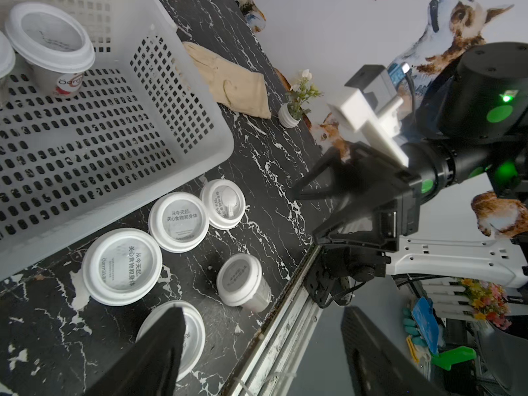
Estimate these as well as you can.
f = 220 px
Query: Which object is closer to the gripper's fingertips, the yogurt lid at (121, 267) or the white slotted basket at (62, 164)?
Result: yogurt lid
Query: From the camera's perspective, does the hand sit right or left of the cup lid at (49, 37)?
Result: right
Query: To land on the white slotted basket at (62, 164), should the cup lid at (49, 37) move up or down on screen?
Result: down
